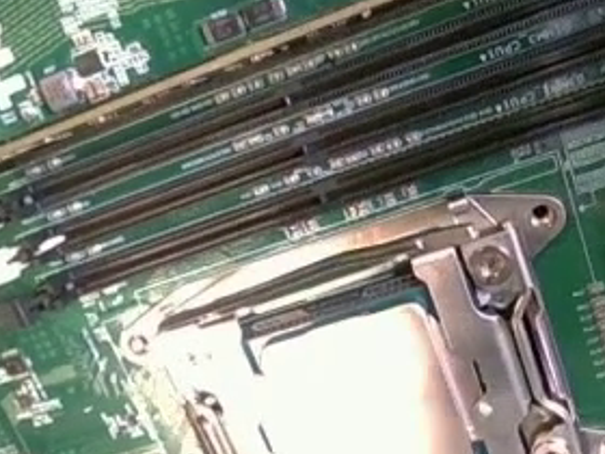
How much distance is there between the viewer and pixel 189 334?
187 millimetres

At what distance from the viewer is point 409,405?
0.592ft

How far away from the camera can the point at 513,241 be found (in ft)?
0.563

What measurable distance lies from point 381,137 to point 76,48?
65 mm

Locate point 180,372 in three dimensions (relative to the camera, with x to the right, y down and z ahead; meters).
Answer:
(-0.027, 0.033, 0.190)

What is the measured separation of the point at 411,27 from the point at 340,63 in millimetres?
15

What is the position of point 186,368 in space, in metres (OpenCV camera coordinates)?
(-0.026, 0.032, 0.189)

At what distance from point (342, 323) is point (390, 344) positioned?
0.036 feet

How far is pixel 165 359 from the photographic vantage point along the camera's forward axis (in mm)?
190

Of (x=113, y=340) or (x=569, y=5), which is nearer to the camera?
(x=569, y=5)

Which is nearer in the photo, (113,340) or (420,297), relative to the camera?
(420,297)

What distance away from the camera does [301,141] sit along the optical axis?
6.96 inches

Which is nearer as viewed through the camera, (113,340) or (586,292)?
(586,292)

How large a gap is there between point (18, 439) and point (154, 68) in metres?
0.098

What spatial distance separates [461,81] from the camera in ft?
0.555

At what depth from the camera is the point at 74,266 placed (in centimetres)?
19.1

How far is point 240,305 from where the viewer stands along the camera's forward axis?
0.185 m

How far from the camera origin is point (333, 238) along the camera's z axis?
181mm

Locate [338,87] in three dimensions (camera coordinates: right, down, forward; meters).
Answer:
(0.007, -0.027, 0.173)

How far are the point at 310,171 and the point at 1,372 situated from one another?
0.300ft
